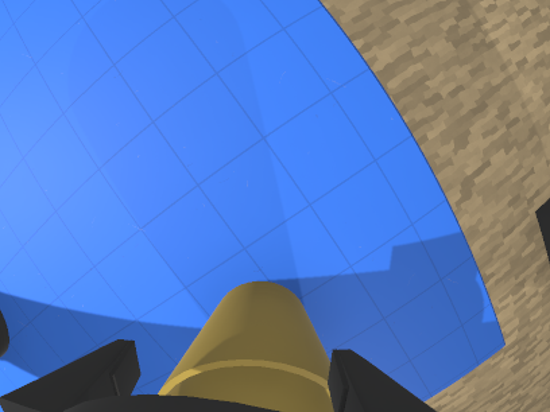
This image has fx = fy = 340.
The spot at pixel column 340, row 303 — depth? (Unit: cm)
22.0 cm
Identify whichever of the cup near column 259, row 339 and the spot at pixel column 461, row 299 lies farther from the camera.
the spot at pixel column 461, row 299
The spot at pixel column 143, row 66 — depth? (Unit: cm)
19.1 cm
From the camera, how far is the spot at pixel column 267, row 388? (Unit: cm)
19.5 cm
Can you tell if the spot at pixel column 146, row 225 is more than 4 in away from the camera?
yes
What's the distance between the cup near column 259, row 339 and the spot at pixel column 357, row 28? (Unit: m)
0.971 m
